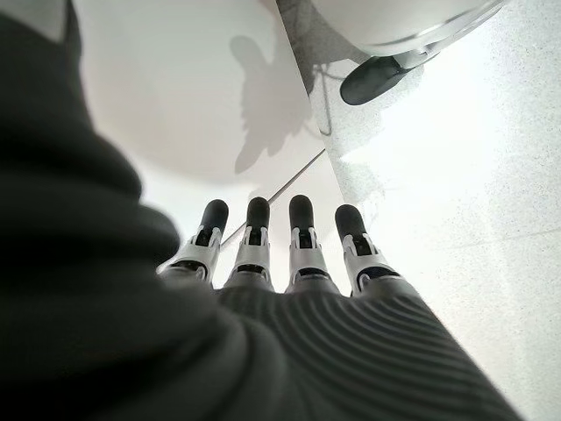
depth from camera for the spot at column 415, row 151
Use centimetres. 54.9 centimetres
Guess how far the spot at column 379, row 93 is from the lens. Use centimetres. 49.3 centimetres
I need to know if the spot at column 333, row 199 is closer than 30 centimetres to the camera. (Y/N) N
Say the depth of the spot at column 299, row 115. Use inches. 17.4 inches
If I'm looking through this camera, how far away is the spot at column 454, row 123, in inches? 19.8 inches
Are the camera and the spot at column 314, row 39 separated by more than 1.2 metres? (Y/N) N
